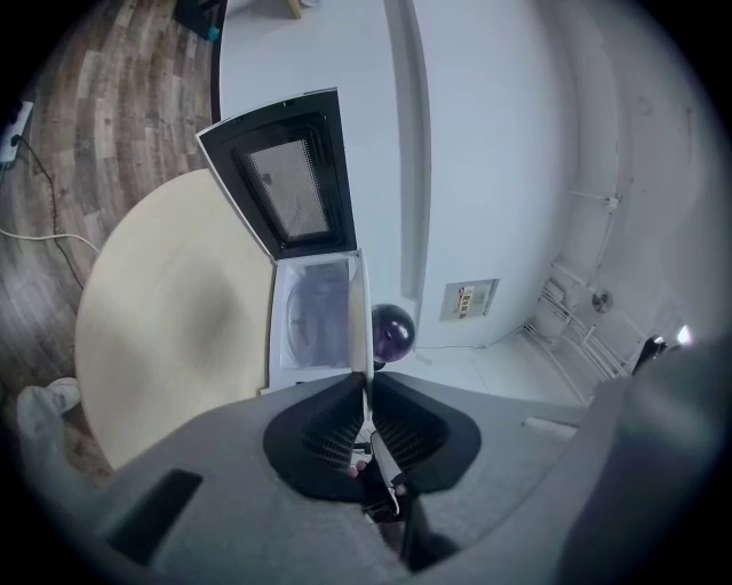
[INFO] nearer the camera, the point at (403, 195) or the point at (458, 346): the point at (403, 195)
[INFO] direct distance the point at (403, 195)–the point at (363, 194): 27.9 cm
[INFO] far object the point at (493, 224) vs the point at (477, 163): the point at (493, 224)
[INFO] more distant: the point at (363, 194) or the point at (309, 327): the point at (363, 194)
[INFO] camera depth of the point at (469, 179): 91.7 cm
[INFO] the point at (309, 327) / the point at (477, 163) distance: 133.6 cm
